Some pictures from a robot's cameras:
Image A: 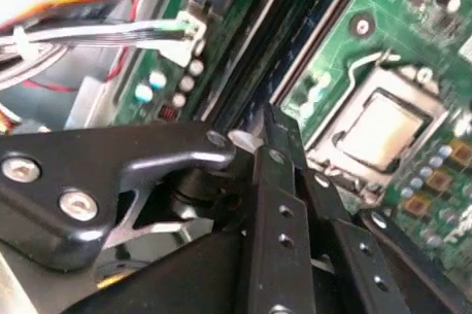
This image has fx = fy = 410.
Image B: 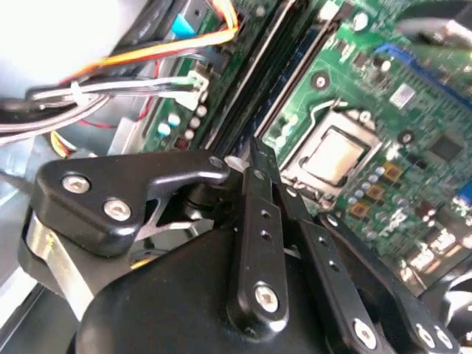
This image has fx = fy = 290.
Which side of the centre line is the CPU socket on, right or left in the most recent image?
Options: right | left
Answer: right
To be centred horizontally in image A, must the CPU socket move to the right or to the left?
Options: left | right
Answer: left
